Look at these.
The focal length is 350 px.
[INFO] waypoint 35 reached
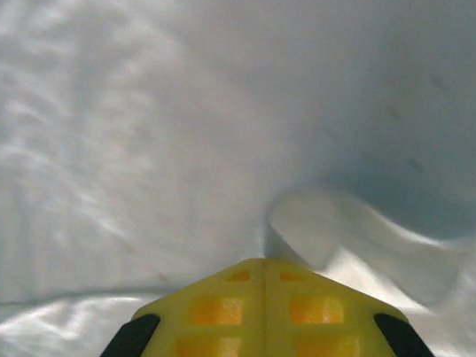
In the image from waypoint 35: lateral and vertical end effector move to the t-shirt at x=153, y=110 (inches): left 2.0 and up 0.7
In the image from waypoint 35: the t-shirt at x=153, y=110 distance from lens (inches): 6.2
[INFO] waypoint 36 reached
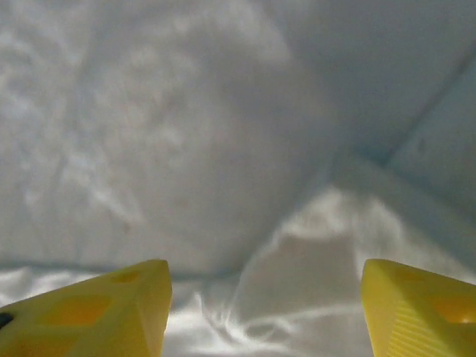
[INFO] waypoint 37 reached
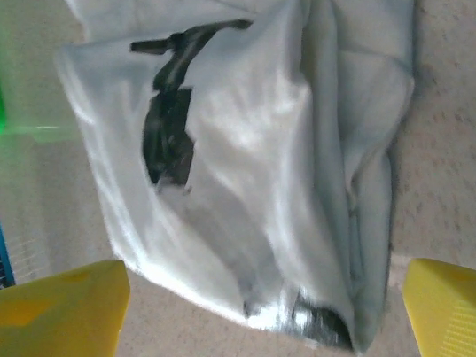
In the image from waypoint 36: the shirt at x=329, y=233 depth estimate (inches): 5.2
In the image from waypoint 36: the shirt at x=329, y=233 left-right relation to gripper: right
